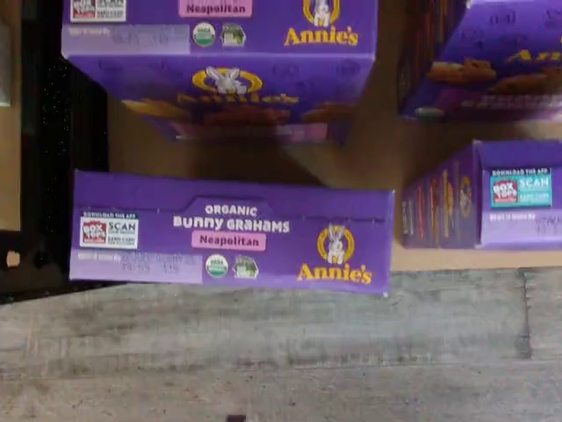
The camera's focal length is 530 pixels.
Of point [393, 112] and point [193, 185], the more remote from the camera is point [393, 112].
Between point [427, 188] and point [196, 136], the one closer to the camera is point [427, 188].
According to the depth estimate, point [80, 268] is 0.226 m from the camera.
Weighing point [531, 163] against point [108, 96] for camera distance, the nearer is point [531, 163].
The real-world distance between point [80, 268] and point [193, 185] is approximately 0.060 m.
